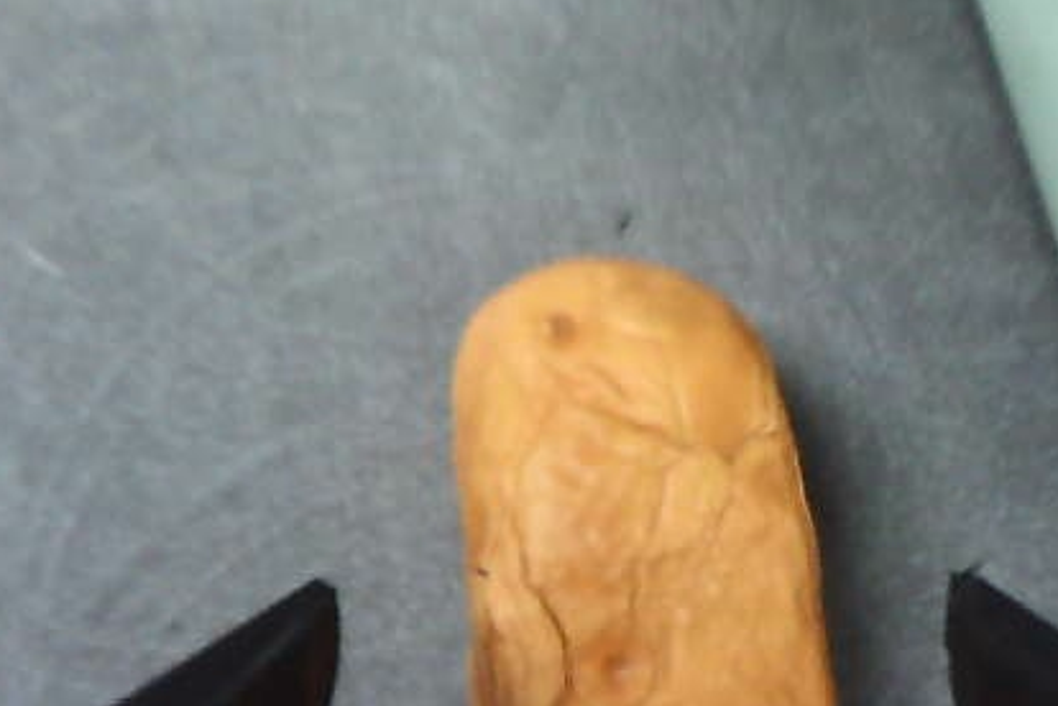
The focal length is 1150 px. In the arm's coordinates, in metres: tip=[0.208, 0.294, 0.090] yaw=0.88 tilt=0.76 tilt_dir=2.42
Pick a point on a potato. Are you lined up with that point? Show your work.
Potato: at (642, 597)
Going straight down, the gripper lands at: (641, 641)
Gap right in the image ≈ 0.001 m
Gap up in the image ≈ 0.006 m
Image right, in the arm's axes = (cos(yaw), sin(yaw)) = (cos(0.88), sin(0.88)) = (0.637, 0.771)
Image up, in the arm's axes = (-sin(yaw), cos(yaw)) = (-0.771, 0.637)
Move = gap right × image right + gap up × image up = 0.001 × (0.637, 0.771) + 0.006 × (-0.771, 0.637) = (-0.004, 0.005) m
New position = tip + move = (0.208, 0.294) + (-0.004, 0.005) = (0.204, 0.299) m
Distance to move = √((-0.004)² + 0.005²) = 0.006 m
Lined up (within 0.02 m)? 0.006 < 0.02, so yes
